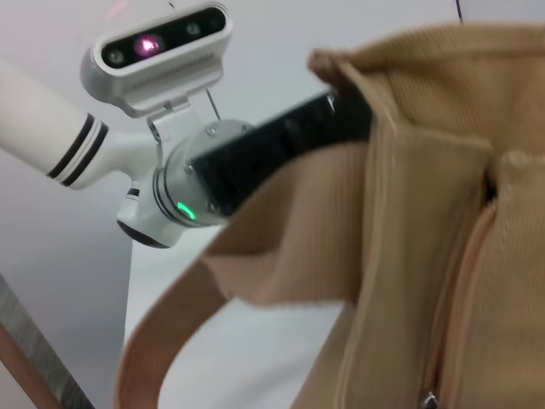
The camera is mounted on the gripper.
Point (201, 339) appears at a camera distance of 55 centimetres.
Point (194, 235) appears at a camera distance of 74 centimetres.
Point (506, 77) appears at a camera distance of 16 centimetres.
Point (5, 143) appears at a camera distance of 40 centimetres.
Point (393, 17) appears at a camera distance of 84 centimetres.
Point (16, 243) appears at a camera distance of 85 centimetres.
